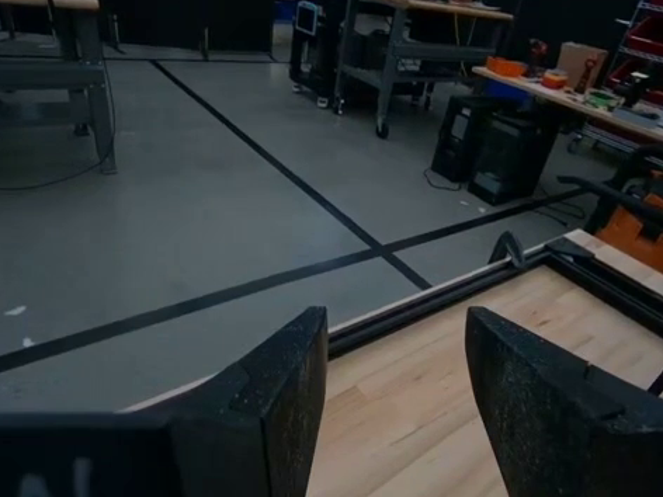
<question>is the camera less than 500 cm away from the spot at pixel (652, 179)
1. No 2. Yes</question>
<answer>2.</answer>
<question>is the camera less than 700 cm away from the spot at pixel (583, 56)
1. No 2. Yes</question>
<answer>2.</answer>
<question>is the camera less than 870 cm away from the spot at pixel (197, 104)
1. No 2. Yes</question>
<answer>2.</answer>
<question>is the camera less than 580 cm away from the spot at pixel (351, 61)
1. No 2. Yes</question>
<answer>2.</answer>
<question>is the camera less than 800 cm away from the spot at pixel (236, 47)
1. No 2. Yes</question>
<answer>2.</answer>
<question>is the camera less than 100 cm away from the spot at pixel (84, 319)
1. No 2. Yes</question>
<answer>1.</answer>
